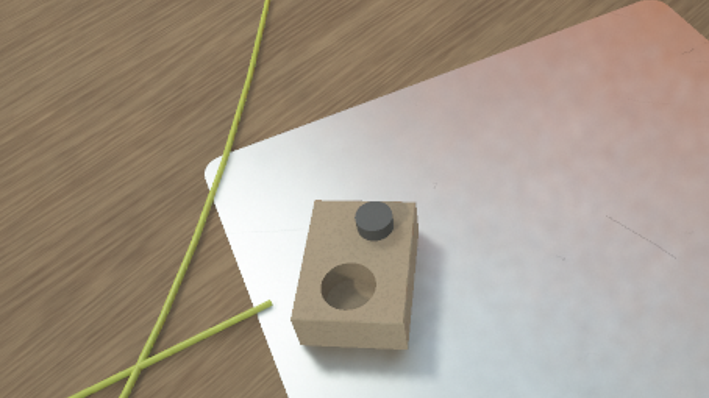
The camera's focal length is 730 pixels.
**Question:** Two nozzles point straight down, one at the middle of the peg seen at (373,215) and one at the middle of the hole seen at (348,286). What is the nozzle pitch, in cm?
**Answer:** 3.3

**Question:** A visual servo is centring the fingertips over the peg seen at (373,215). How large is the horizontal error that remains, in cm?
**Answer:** 16.5

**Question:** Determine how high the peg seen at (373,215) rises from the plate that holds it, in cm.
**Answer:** 0.8

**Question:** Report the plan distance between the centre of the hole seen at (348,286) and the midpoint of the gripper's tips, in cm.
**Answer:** 13.8

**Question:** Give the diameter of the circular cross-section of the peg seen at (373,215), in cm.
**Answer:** 1.7

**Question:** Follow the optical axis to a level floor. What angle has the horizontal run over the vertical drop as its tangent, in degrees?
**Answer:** 40

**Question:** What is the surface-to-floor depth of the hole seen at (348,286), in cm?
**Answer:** 1.3

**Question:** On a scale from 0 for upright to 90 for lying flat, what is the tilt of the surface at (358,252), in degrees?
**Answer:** 90

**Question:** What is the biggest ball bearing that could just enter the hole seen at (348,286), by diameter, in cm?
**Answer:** 2.4

